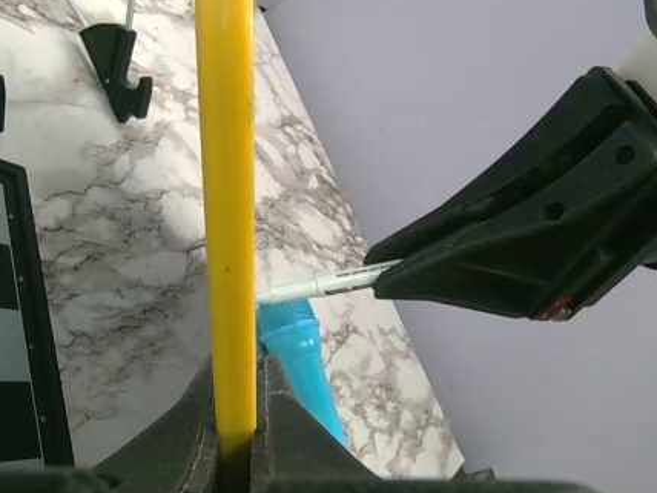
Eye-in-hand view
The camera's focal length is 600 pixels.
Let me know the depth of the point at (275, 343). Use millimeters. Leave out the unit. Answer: 465
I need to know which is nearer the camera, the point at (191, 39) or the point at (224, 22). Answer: point at (224, 22)
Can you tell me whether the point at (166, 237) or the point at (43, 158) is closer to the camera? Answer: point at (43, 158)
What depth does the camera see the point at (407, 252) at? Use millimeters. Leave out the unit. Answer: 280
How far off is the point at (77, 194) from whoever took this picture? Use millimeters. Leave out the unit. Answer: 378
